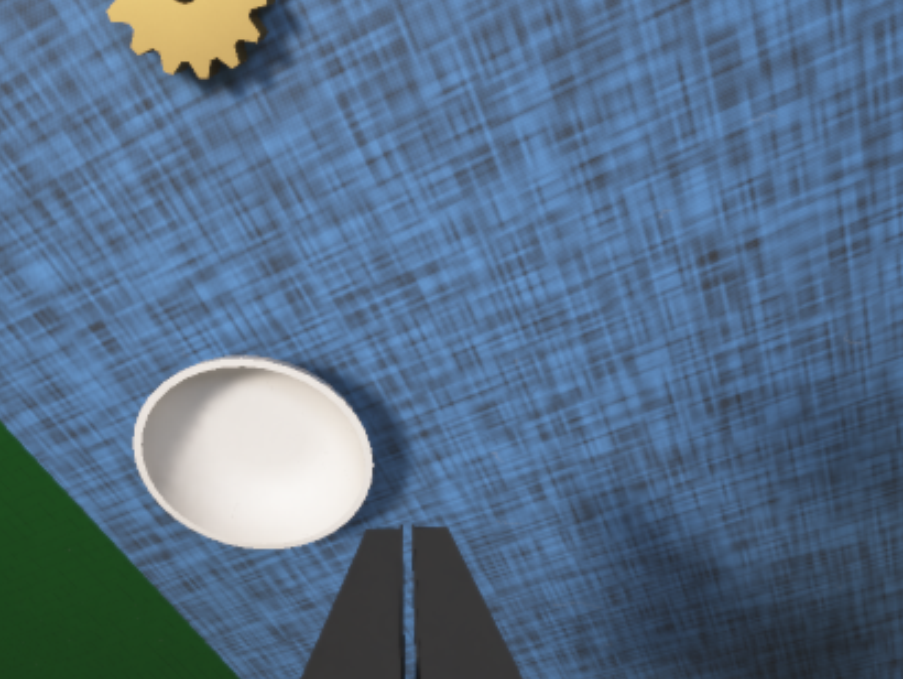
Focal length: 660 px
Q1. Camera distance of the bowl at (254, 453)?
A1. 27.6 centimetres

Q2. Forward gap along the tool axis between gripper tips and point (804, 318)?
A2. 12.2 centimetres

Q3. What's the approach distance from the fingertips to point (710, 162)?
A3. 12.5 centimetres

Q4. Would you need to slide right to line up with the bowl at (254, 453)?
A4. no

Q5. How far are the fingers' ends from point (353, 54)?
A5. 15.1 centimetres

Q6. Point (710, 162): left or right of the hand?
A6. right

